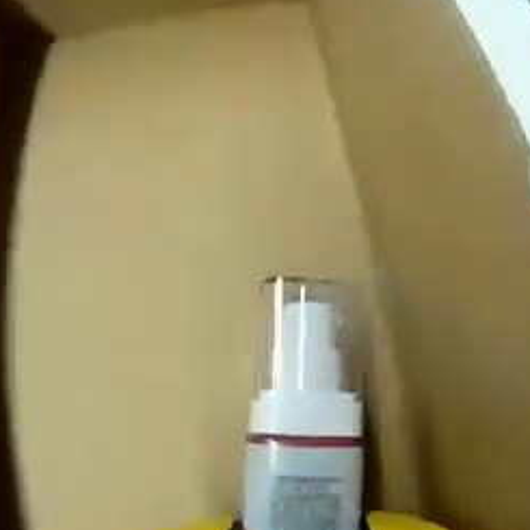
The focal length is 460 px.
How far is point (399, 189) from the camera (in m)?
0.111
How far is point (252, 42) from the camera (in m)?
0.168
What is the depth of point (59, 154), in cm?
14.9
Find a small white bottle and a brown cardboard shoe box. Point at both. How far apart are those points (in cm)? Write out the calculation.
Small white bottle: pixel (306, 412), depth ≈ 10.6 cm
Brown cardboard shoe box: pixel (94, 109), depth ≈ 15.5 cm
Difference across the image ≈ 13.4 cm
Depth difference = 15.5 - 10.6 = 4.9 cm
Total distance = √(difference across the image² + depth difference²) = √(13.4² + 4.9²) = 14.3 cm
